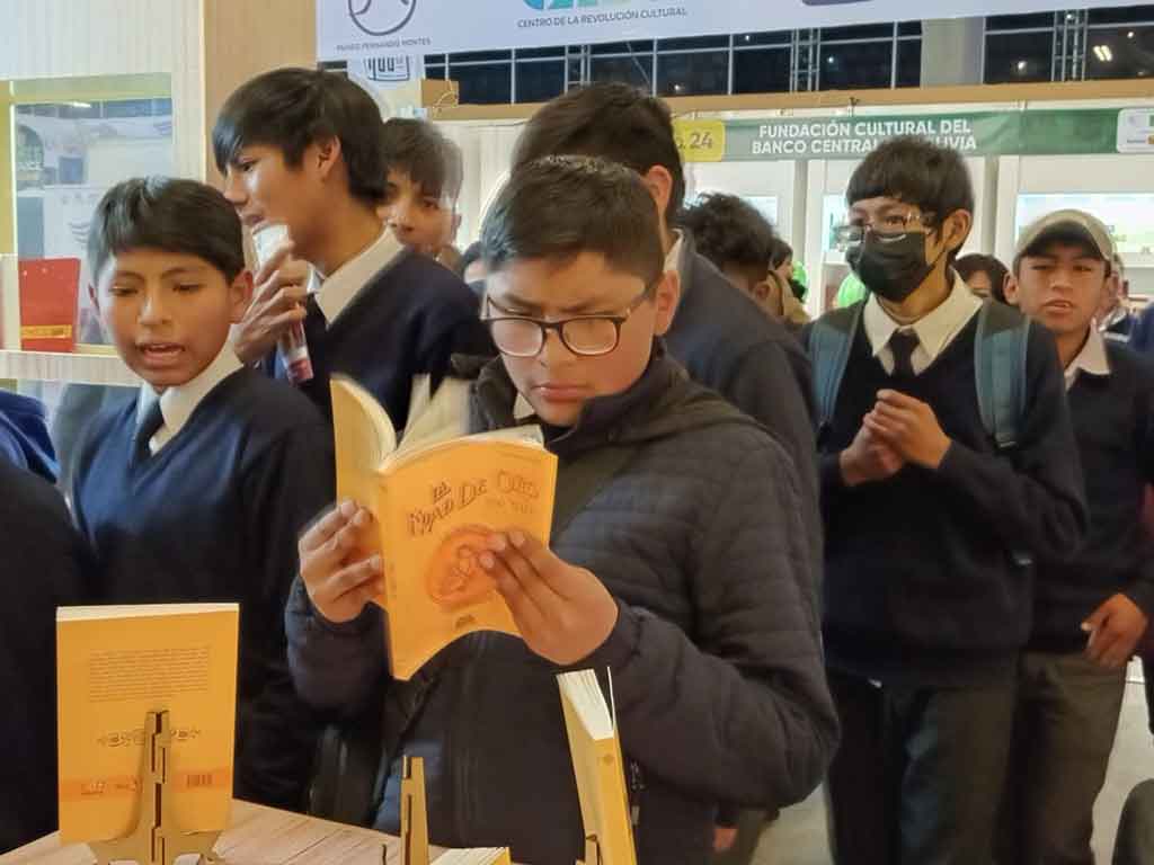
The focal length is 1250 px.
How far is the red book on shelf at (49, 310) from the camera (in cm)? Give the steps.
Opposite edges: (50, 257), (50, 351)
Actual size ≈ 17.5 cm
Apparent size = 351 − 257 = 94 px
Depth = focal length × actual size ÷ apparent size = 1250 × 17.5 ÷ 94 = 232.7 cm
